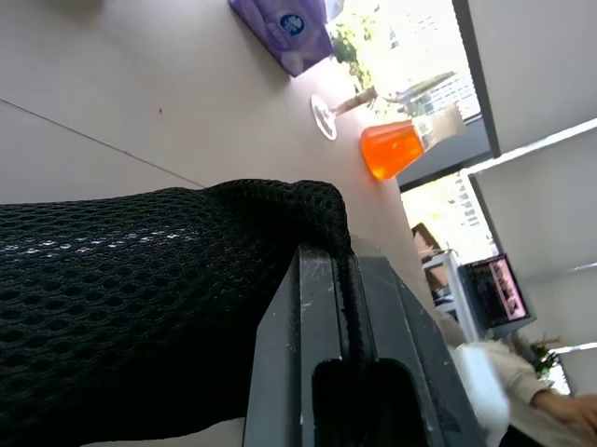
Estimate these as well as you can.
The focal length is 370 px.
Operator: How much further from the camera does the surface at column 77, row 92 appear to be than the surface at column 394, row 355? Reply in plain English.
Robot: Relative to the camera, the surface at column 77, row 92 is deeper than the surface at column 394, row 355 by 4.8 in.
Operator: Camera distance of the surface at column 230, row 229? Reply in plain English.
Robot: From the lens, the surface at column 230, row 229 is about 3.9 in away.
Operator: The surface at column 38, row 145 or the surface at column 490, row 31: which one is nearer the camera? Reply in plain English.
Robot: From the camera's viewpoint, the closer of the surface at column 38, row 145 and the surface at column 490, row 31 is the surface at column 38, row 145.
Operator: camera to the surface at column 229, row 27 distance pls
Reply in plain English.
Robot: From the look of it, the surface at column 229, row 27 is 14.3 in from the camera.
